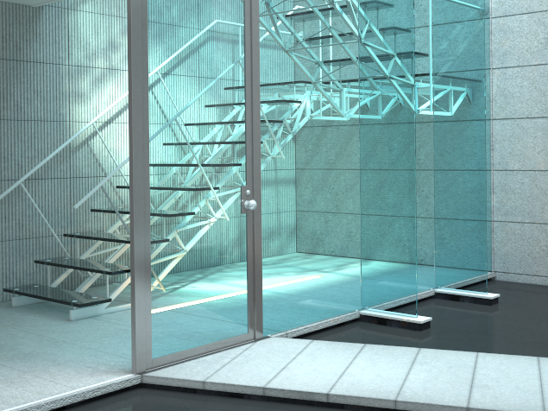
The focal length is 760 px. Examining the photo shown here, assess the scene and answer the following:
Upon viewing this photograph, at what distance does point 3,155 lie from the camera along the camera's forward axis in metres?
4.99

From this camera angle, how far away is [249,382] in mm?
3283

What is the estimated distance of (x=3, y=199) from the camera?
5015 millimetres

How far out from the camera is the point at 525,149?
6005 millimetres

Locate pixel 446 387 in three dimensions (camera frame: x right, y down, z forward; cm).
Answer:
(71, 74, 323)

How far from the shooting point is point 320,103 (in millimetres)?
4391

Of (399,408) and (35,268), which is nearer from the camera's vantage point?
(399,408)

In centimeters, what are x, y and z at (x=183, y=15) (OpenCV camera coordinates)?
(-43, -89, 354)

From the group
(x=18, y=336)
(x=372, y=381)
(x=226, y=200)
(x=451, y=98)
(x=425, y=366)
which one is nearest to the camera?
(x=372, y=381)

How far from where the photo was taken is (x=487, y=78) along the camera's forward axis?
608cm

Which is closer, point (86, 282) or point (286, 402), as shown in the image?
point (286, 402)

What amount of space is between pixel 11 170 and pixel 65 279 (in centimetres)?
89

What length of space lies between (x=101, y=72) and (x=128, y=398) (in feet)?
9.90

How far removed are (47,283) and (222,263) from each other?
6.63 ft

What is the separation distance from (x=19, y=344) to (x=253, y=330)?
47.4 inches

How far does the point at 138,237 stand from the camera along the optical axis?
337 cm

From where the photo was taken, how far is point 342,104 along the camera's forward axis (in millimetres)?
4556

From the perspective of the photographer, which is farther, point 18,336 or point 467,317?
point 467,317

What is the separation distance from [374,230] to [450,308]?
2.83 ft

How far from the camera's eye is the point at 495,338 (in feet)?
14.1

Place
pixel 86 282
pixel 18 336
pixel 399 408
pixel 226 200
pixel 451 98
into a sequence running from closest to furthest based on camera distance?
pixel 399 408 → pixel 226 200 → pixel 18 336 → pixel 86 282 → pixel 451 98

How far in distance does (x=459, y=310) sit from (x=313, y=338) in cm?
124

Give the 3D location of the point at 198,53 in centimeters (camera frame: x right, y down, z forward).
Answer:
(-36, -73, 363)
